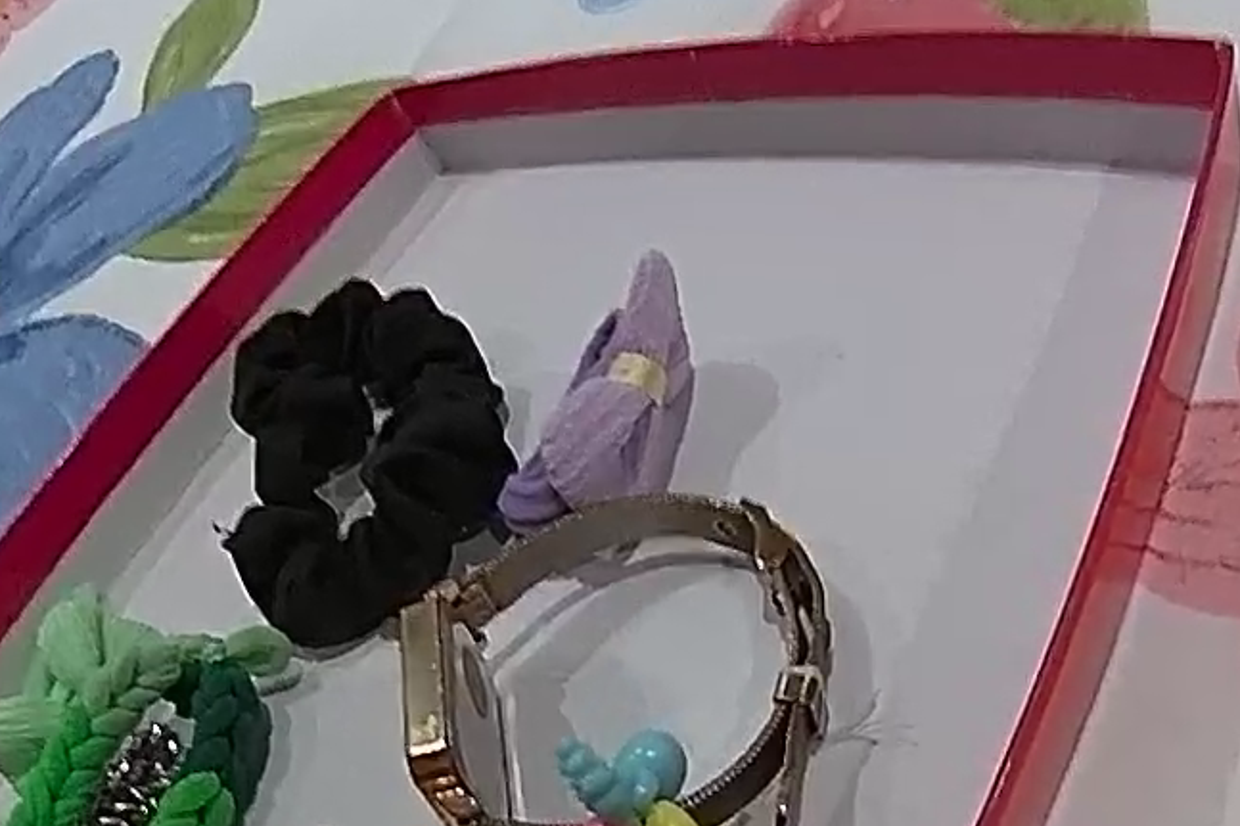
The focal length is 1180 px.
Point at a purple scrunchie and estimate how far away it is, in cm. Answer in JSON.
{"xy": [610, 435], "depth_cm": 18.5}
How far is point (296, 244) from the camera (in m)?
0.281
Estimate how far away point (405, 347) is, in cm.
22.7
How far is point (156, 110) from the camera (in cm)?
36.8
